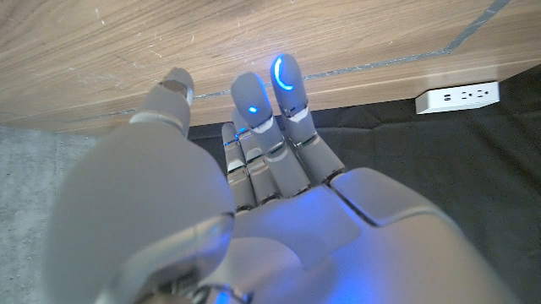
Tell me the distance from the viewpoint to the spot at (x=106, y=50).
The camera's distance to the spot at (x=106, y=50) comes out to 0.266 m.
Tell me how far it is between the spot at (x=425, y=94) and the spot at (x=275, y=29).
The actual distance between the spot at (x=425, y=94) and the spot at (x=275, y=29) is close to 0.476 m.
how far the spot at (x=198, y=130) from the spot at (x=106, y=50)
In the real scene, the spot at (x=198, y=130) and the spot at (x=106, y=50) are separated by 0.493 m, point to point.
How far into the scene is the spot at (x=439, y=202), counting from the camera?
Along the camera's viewing axis, the spot at (x=439, y=202) is 0.525 m out.
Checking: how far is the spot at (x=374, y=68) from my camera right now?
From where the picture was taken, the spot at (x=374, y=68) is about 0.356 m away.
